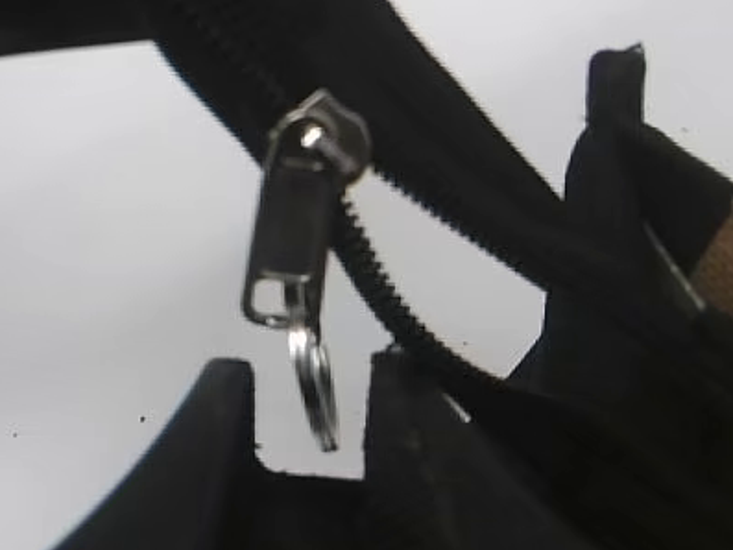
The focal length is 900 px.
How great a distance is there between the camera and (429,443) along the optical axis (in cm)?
9.4

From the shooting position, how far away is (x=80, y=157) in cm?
40.4

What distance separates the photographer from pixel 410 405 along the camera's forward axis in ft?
0.336

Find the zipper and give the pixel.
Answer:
(434, 211)

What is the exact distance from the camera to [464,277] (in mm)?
346

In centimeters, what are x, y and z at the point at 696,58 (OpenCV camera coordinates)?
(13.3, -8.8, 37.3)

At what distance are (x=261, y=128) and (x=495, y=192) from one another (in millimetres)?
33

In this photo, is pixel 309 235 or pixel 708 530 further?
pixel 708 530

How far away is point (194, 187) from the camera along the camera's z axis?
15.19 inches

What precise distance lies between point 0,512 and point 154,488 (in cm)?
28.3

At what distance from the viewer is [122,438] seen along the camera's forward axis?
1.115 ft

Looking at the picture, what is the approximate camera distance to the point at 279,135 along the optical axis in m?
0.096

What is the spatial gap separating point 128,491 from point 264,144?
0.127 ft

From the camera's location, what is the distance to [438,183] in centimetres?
10.9

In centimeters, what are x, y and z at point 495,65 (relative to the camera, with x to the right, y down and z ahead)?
(5.5, -9.0, 38.8)

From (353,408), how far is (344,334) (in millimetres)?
29

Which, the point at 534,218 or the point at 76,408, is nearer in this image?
the point at 534,218

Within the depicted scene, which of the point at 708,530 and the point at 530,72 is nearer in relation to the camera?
the point at 708,530
